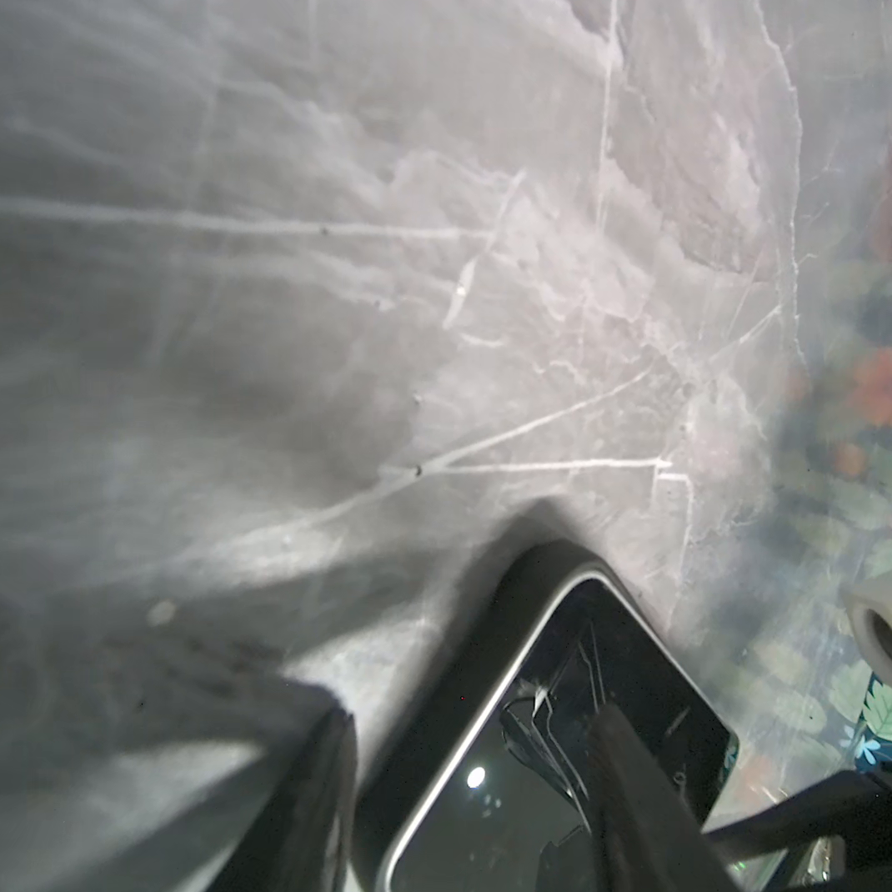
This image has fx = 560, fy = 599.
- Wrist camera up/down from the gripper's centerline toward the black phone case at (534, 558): up
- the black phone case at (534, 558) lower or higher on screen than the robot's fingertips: higher
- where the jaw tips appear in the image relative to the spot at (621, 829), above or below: above
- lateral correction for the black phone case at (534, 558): right
